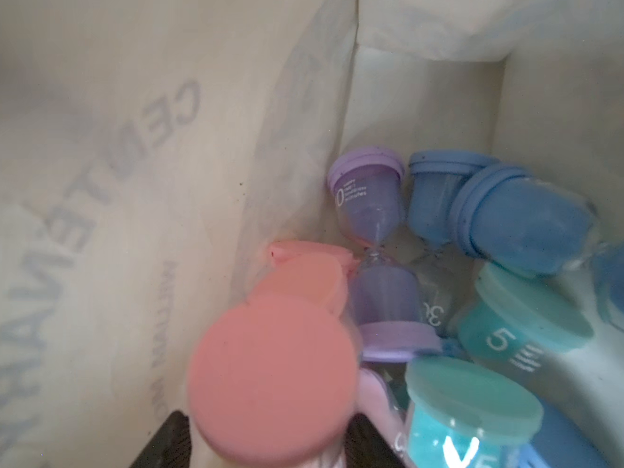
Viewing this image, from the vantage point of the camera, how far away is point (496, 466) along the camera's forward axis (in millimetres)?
118

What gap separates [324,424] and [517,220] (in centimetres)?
11.6

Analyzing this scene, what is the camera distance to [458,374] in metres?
0.132

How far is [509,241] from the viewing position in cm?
14.3

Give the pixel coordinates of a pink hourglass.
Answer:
[272,383]

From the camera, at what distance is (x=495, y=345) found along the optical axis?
148 millimetres

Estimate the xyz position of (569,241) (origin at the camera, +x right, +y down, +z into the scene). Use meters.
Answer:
(0.096, 0.003, 0.133)

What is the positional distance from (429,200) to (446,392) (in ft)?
0.280

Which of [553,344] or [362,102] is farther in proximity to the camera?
[362,102]

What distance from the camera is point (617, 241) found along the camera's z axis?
5.04 inches

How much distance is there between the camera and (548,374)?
5.76 inches

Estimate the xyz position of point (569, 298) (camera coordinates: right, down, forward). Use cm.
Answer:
(10.3, 2.5, 14.2)

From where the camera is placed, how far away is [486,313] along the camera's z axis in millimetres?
150

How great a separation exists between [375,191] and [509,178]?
0.057 m

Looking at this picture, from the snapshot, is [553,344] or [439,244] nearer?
[553,344]

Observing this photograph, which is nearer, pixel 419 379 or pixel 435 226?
pixel 419 379

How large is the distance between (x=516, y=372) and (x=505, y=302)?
0.108ft

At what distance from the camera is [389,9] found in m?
0.159
